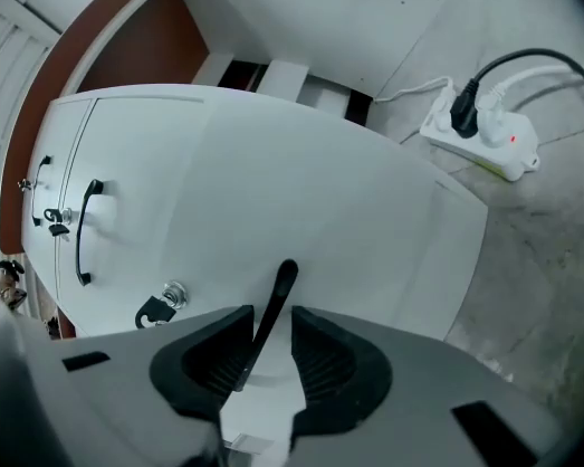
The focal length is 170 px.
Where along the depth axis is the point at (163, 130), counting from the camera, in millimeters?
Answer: It's about 98 millimeters away.
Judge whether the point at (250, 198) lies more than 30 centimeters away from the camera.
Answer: Nope
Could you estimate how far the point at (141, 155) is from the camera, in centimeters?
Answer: About 9.8 centimeters from the camera.
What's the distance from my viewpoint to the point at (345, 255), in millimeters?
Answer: 113 millimeters or so.
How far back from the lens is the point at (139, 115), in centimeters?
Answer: About 9.4 centimeters from the camera.
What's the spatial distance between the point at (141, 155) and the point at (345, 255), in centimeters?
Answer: I'd say 17.8 centimeters.
